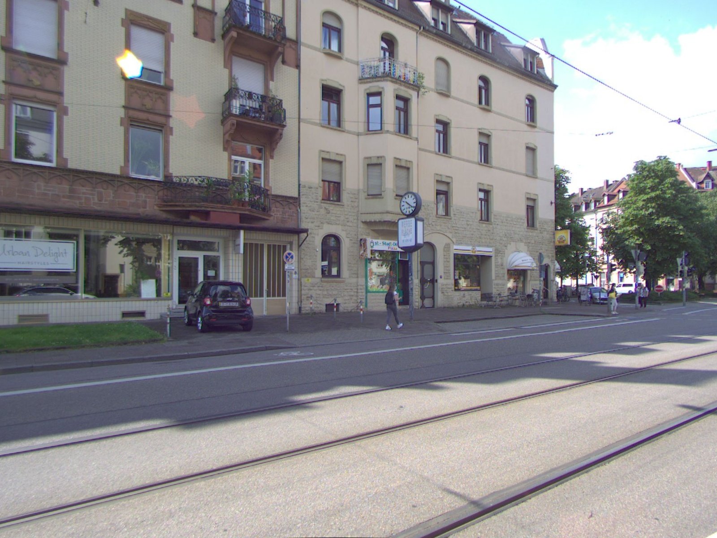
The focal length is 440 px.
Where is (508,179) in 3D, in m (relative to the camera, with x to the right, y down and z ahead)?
(9.96, -5.69, 29.76)

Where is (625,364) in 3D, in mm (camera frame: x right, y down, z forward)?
(4822, 1659, 8166)

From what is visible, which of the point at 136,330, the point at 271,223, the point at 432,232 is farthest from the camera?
the point at 432,232

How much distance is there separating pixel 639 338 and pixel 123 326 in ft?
45.2

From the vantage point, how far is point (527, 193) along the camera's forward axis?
3092 cm

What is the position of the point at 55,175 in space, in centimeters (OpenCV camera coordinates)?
(-1018, -301, 1442)

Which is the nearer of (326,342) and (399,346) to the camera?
(399,346)

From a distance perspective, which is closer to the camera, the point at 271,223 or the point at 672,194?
the point at 271,223

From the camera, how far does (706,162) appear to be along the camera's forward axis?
3044 inches

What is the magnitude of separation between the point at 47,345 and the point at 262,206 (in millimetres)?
10652

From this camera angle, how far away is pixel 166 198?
1650 centimetres

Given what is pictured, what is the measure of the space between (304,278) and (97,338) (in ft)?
34.6

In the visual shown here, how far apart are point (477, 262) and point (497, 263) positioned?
208 centimetres

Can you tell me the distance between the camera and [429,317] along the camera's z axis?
18370 millimetres

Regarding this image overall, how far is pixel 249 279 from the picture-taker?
18751 mm

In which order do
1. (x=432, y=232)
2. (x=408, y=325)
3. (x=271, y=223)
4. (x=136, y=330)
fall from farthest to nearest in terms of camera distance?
(x=432, y=232), (x=271, y=223), (x=408, y=325), (x=136, y=330)

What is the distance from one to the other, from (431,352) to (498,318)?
37.6 ft

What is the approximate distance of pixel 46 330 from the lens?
35.1ft

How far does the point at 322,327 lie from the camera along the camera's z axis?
14.6 meters

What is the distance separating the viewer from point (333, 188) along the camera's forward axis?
71.5ft

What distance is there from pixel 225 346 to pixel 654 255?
44.1 metres

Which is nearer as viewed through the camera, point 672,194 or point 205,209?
point 205,209

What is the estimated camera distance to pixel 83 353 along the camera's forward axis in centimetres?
922
